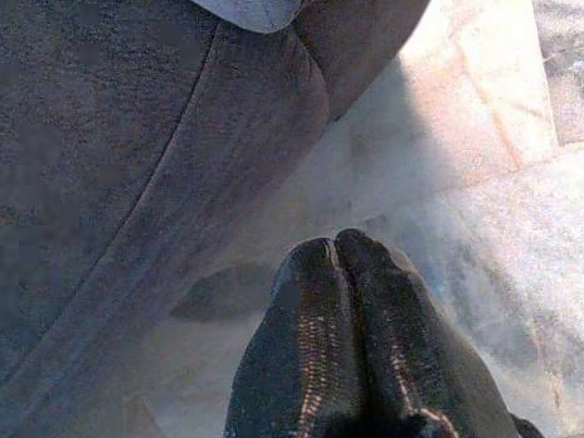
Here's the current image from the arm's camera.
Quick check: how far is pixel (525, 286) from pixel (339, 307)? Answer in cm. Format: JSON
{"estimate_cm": 61.0}
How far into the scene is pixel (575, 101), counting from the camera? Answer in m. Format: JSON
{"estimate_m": 0.621}
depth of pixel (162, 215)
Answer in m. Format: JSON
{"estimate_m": 0.251}
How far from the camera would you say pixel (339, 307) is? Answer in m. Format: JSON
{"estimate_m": 0.070}
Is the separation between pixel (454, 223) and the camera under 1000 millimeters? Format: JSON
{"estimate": true}
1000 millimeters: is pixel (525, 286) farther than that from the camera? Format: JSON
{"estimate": false}
